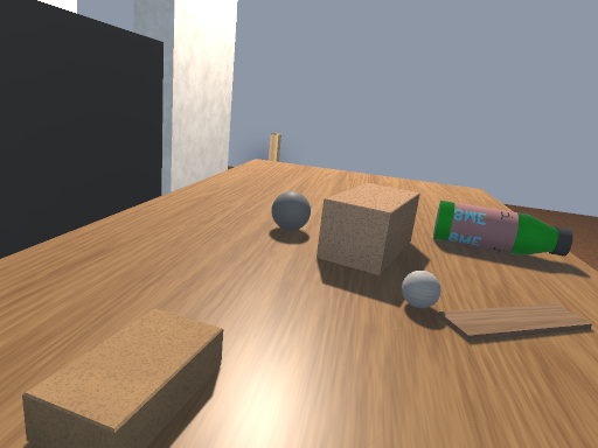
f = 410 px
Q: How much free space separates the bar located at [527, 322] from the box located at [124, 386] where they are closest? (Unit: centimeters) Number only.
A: 15.6
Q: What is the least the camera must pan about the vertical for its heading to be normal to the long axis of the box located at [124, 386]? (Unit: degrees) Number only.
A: 71
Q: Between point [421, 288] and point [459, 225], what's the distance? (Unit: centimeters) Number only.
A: 18.6
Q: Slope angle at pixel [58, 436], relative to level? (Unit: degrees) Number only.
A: 90
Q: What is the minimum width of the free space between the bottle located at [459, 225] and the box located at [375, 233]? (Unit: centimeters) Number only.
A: 2.6
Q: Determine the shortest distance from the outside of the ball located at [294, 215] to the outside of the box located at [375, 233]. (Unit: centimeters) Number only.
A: 3.9
